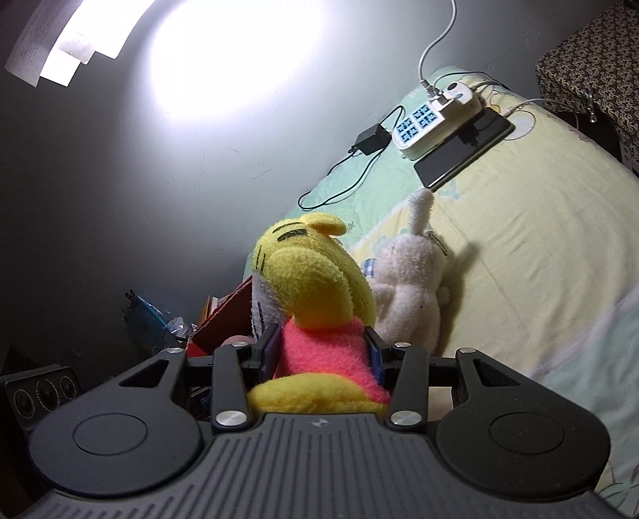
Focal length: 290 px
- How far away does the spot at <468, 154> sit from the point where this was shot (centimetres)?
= 37.3
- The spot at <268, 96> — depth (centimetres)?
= 59.7
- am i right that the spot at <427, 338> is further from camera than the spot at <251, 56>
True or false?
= False
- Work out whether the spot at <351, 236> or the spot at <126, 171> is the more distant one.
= spot at <126, 171>
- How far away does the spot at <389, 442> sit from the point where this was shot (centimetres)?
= 5.0
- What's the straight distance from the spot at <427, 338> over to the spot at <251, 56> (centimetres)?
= 63.4
